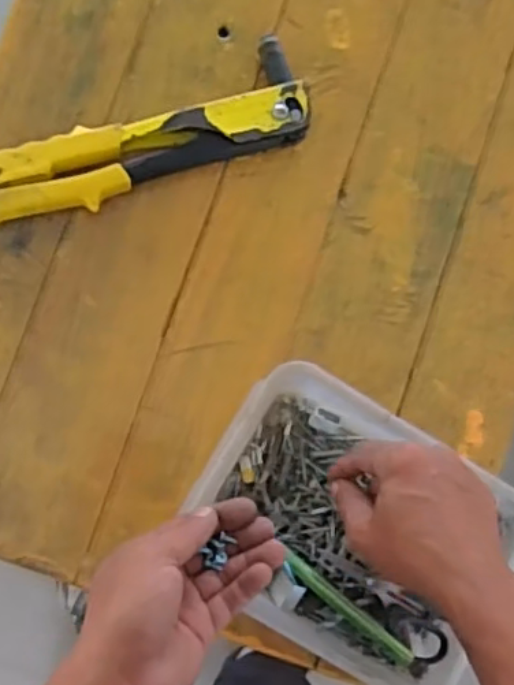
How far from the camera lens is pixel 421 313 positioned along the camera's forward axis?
612 mm

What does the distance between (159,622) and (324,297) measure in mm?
290

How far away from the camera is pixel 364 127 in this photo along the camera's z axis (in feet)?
2.051

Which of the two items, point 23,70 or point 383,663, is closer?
point 383,663

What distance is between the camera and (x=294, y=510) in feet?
1.822

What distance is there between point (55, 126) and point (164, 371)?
201 millimetres

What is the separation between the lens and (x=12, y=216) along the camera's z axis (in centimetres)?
55.6

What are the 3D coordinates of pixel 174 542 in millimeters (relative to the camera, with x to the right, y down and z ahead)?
(-48, 116, 430)

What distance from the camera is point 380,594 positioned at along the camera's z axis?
529mm

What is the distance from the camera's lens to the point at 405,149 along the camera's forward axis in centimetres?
62.7

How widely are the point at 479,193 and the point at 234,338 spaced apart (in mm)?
232

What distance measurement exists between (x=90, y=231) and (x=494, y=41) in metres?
0.365

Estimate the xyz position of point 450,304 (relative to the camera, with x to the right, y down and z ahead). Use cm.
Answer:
(15.5, -3.0, 62.3)

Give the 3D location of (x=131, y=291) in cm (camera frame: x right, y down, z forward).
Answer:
(-9.4, -3.7, 57.3)

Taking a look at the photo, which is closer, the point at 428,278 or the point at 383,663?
the point at 383,663

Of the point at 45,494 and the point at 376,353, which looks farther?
the point at 376,353

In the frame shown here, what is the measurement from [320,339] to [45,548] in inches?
10.15

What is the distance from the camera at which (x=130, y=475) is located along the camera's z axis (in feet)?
1.815

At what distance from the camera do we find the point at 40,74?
587 mm

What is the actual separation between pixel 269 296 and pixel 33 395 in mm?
194

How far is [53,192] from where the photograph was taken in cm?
55.4
